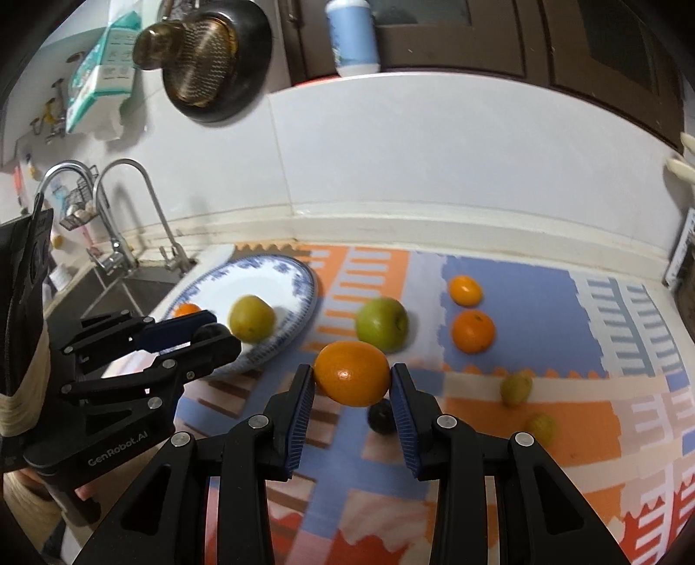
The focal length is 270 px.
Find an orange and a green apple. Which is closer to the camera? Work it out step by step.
Orange: pixel (353, 373), depth ≈ 10.8 cm
Green apple: pixel (382, 324), depth ≈ 21.7 cm
Compare the depths: 10.8 < 21.7
Closer to the camera: orange
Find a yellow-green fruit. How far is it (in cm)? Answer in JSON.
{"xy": [252, 318], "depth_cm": 24.2}
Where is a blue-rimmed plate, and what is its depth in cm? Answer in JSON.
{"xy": [281, 281], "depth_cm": 33.8}
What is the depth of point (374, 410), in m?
0.178
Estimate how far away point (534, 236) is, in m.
0.308
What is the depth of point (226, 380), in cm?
23.5
